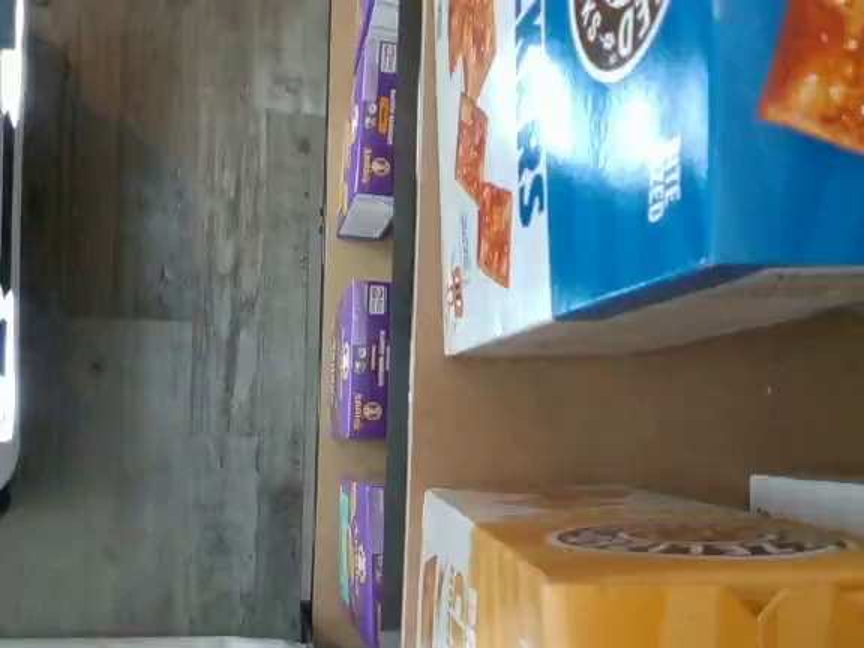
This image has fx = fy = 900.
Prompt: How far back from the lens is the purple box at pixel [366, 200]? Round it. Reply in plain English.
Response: From the look of it, the purple box at pixel [366, 200] is 82 centimetres from the camera.

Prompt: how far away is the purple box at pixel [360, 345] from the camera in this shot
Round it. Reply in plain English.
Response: The purple box at pixel [360, 345] appears at a camera distance of 78 centimetres.

